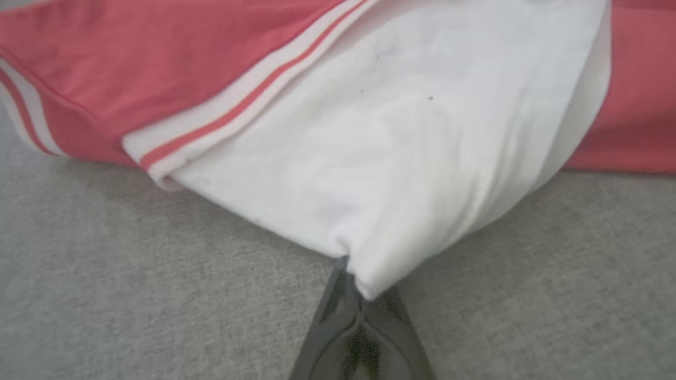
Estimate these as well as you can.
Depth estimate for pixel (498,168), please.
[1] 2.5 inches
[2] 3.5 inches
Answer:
2
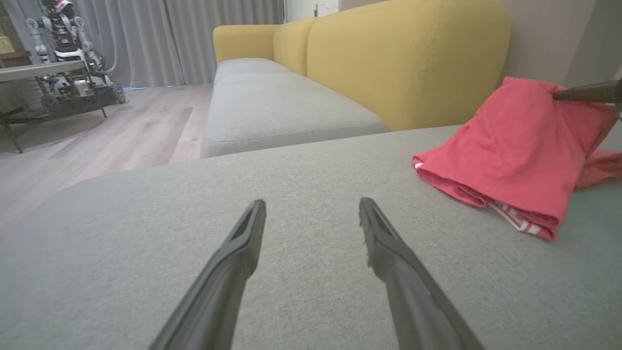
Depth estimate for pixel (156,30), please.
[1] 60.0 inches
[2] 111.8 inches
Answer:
2
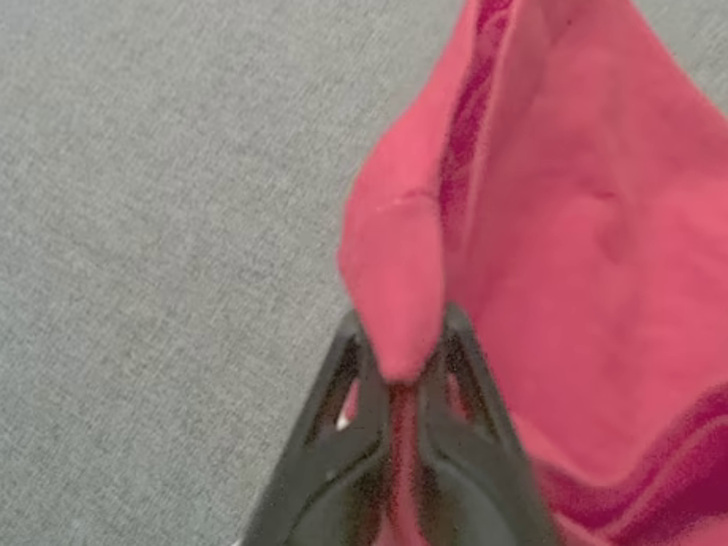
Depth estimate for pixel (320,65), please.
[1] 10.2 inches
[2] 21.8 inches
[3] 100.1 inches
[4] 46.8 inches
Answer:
1
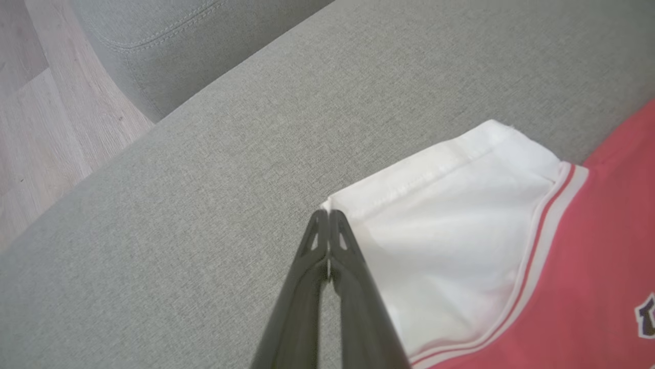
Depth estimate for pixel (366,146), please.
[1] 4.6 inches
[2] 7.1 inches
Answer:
2
